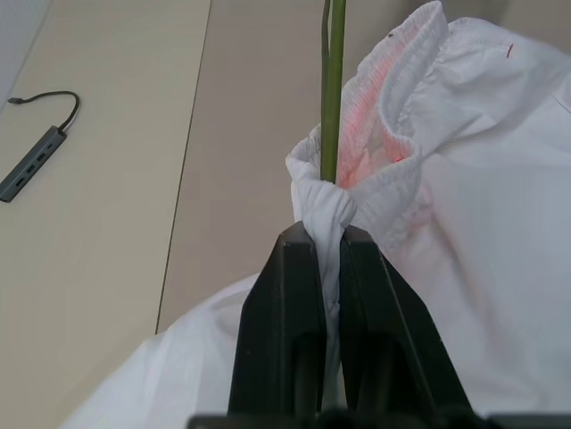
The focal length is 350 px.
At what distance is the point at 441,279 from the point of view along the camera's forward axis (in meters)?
0.21

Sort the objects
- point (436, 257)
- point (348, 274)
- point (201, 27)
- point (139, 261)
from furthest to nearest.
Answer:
point (201, 27) → point (139, 261) → point (436, 257) → point (348, 274)

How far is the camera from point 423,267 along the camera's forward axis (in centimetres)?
21.4

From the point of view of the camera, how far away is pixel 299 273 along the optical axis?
69 mm

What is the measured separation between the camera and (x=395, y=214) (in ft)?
0.35

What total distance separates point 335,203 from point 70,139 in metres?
0.47

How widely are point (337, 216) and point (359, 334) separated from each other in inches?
1.12

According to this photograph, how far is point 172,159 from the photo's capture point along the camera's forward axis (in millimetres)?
352

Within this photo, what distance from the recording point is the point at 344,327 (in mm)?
70

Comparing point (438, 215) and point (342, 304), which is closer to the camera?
point (342, 304)

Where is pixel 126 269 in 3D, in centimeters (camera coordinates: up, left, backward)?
(-4.7, 13.9, -30.7)

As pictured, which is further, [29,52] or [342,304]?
[29,52]

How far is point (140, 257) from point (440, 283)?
240 millimetres

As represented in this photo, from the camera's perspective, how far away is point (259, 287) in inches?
2.73

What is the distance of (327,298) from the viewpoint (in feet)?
0.25

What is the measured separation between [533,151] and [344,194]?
0.641 ft

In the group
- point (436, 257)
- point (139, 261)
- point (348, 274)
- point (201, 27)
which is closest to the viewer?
point (348, 274)

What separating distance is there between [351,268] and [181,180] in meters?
0.29

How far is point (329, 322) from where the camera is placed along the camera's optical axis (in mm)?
74

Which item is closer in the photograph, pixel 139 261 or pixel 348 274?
pixel 348 274

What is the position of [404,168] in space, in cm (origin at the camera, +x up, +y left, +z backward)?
(1.4, -3.5, -10.3)

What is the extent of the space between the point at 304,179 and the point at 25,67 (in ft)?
2.28

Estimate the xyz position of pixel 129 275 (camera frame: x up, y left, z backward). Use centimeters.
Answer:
(-5.2, 13.4, -30.2)
